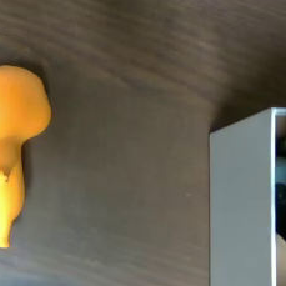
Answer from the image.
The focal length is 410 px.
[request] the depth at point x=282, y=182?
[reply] Around 13 inches.
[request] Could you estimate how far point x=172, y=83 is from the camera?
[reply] Around 15 inches.
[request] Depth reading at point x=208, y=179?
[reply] Around 15 inches.
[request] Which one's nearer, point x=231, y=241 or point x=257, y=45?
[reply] Point x=231, y=241.
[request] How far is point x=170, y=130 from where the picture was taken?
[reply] Around 15 inches.
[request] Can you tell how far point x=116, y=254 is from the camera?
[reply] Around 14 inches.
